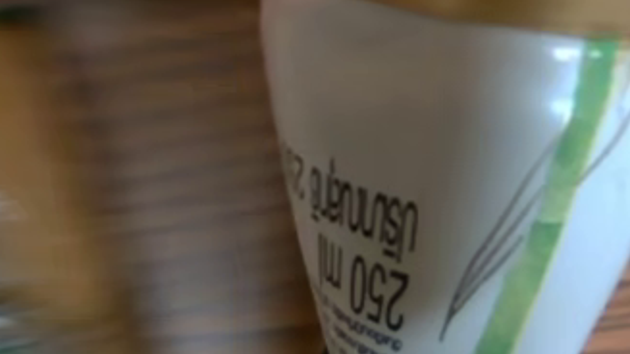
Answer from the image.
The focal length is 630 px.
Of point (43,328) and point (259,247), nearest the camera position is point (43,328).
Of point (122,4) and point (162,304), nearest the camera position is point (122,4).
From the viewpoint of this photo, point (126,303) is 16.6 centimetres away.
From where the picture was taken, point (116,185) is about 15.7 centimetres away.
As far as I can tell, point (303,287) is 17.2 centimetres from the camera.
